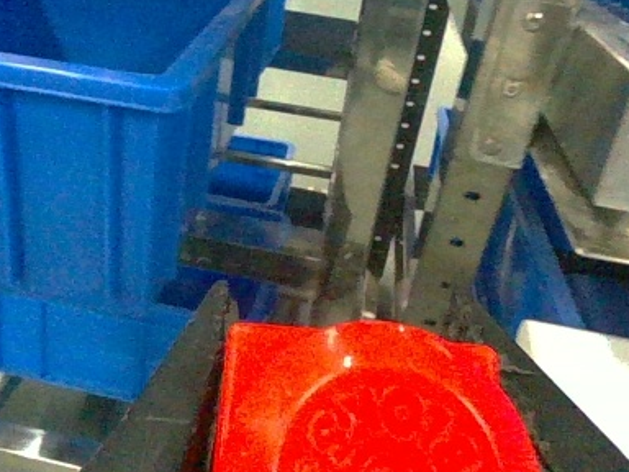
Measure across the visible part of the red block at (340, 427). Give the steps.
True span ≈ 3.2 cm
Opposite edges: (217, 427), (526, 427)
Span in pixels = 526 - 217 = 309 px
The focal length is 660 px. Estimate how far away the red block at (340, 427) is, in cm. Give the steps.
Distance = focal length · true span / span in pixels = 660 · 3.2 / 309 = 6.8 cm
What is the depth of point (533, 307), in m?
0.59
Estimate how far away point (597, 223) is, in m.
0.38
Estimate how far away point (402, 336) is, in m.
0.07
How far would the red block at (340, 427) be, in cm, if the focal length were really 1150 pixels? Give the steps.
Distance = focal length · true span / span in pixels = 1150 · 3.2 / 309 = 11.9 cm
